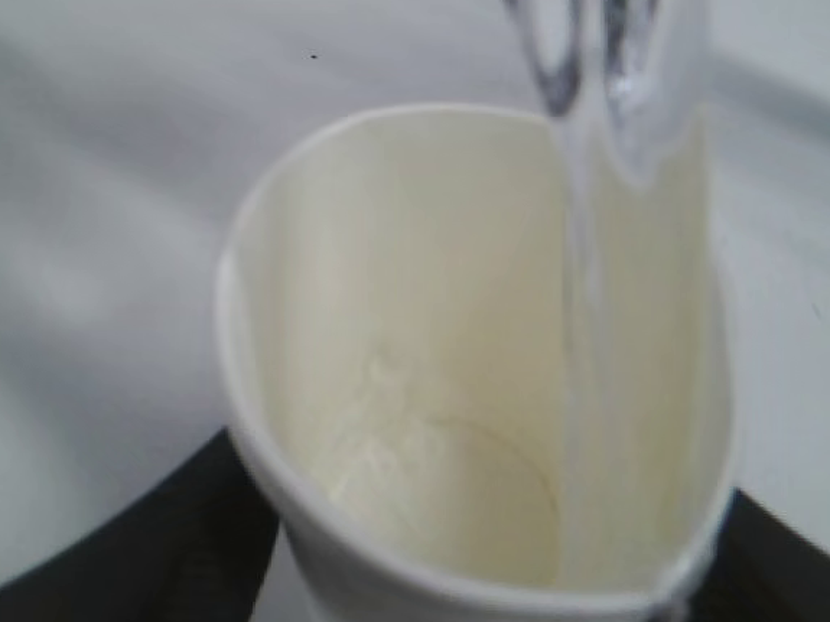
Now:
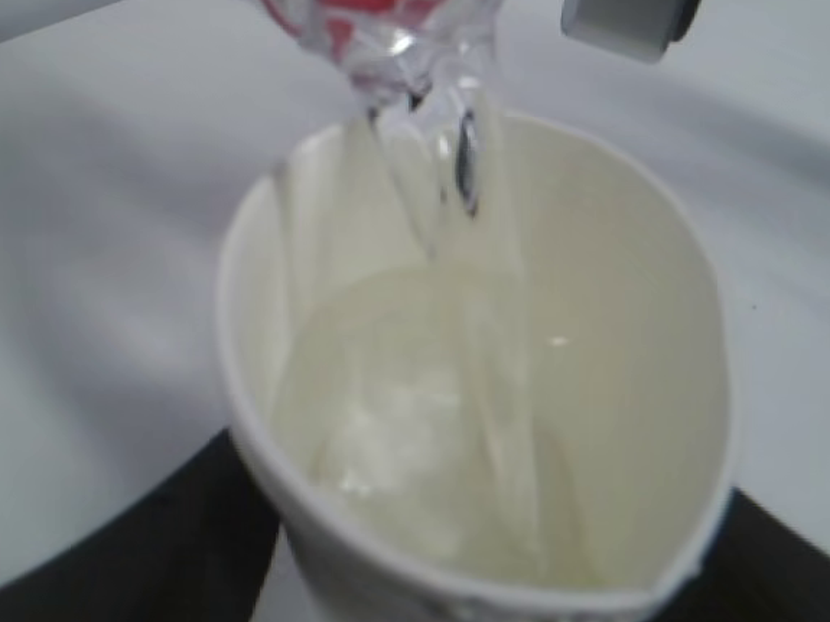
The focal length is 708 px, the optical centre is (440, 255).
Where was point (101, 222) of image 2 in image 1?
[8, 130]
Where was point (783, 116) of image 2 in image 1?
[752, 59]
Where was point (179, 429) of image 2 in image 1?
[85, 347]
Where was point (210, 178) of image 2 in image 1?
[136, 90]
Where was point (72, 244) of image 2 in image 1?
out of view
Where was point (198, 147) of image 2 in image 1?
[125, 59]
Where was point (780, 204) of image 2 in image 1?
[749, 142]
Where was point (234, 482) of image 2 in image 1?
on the gripper
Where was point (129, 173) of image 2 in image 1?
[44, 81]
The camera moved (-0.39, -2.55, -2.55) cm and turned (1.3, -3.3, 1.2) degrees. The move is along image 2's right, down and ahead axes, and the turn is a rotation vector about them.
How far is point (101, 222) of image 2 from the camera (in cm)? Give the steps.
Same point in image 1: (8, 130)
Lens distortion: small
Corrected for the turn = (8, 130) rotated by (-1.3, 3.3, -1.2) degrees = (61, 159)
Shift in y = 159 − 222 = -63 px
Pixels from centre = 159 − 255 = -96 px
Depth = (focal length × move down − pixels from centre × move ahead) ÷ shift = (708 × (-2.55) − (-96) × (-2.55)) ÷ (-63) = (-1805.4 − 244.8) ÷ (-63) = -2050.2 ÷ (-63) = 32.5 cm
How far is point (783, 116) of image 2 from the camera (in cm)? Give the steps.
Same point in image 1: (752, 59)
Lens distortion: small
Corrected for the turn = (752, 59) rotated by (-1.3, 3.3, -1.2) degrees = (796, 64)
Shift in y = 64 − 116 = -52 px
Pixels from centre = 64 − 255 = -191 px
Depth = (focal length × move down − pixels from centre × move ahead) ÷ shift = (708 × (-2.55) − (-191) × (-2.55)) ÷ (-52) = (-1805.4 − 487.05) ÷ (-52) = -2292.45 ÷ (-52) = 44.1 cm
